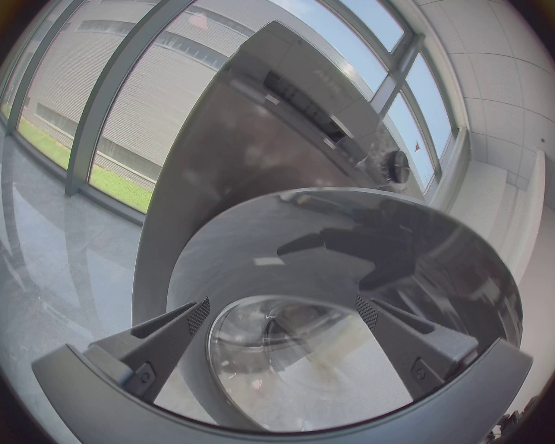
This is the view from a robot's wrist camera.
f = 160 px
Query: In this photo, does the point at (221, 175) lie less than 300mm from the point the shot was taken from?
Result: Yes.
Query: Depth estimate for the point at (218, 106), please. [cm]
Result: Roughly 13.8cm.
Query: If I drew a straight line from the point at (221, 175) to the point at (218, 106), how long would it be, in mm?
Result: Roughly 78mm.
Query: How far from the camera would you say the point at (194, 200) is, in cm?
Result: Roughly 17.6cm.
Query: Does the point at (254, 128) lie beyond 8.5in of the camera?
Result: No.
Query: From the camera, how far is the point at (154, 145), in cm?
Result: Roughly 68.1cm.
